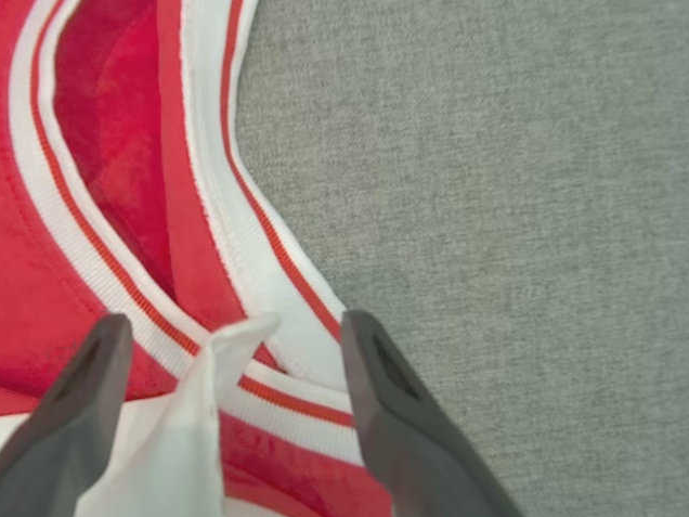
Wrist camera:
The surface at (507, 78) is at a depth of sixteen centimetres.
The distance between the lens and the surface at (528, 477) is sixteen centimetres.
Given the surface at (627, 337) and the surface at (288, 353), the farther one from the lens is the surface at (627, 337).
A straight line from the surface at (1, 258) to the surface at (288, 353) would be eight centimetres long.
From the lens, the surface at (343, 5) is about fifteen centimetres away.
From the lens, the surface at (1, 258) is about twelve centimetres away.
